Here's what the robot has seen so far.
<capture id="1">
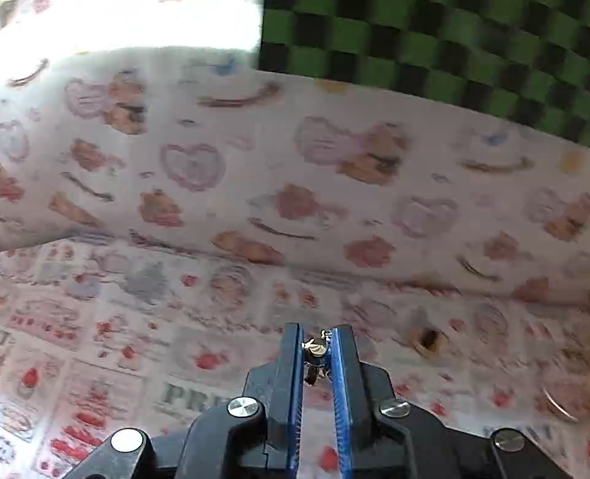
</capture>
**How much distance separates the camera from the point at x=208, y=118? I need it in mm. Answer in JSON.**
{"result_mm": 172}

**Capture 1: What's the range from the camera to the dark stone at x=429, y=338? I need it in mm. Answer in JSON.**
{"result_mm": 214}

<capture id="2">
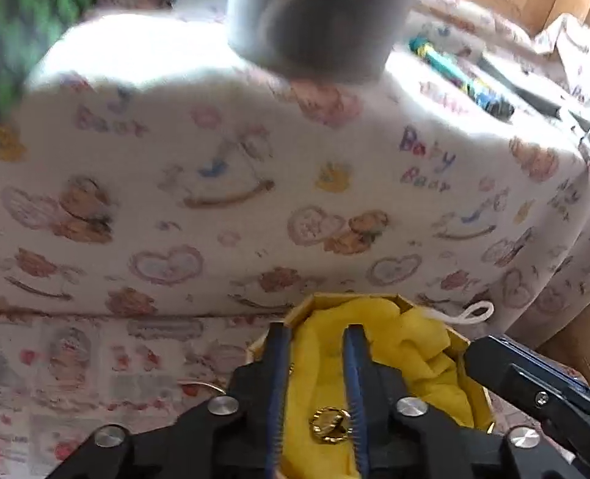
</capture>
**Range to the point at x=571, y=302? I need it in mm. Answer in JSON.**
{"result_mm": 284}

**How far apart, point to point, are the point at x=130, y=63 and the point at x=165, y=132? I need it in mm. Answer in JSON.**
{"result_mm": 30}

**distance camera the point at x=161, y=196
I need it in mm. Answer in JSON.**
{"result_mm": 143}

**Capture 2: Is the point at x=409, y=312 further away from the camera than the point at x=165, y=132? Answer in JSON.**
{"result": true}

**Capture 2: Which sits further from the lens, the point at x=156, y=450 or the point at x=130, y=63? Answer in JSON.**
{"result": "point at x=130, y=63"}

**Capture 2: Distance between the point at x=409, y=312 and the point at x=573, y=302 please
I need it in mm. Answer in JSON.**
{"result_mm": 238}

